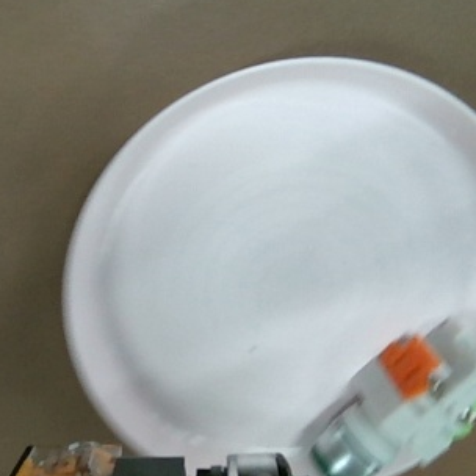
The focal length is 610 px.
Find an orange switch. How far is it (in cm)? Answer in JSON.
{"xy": [412, 367], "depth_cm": 24.4}
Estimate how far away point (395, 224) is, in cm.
24.0
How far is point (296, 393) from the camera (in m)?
0.27
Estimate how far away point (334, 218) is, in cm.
23.9
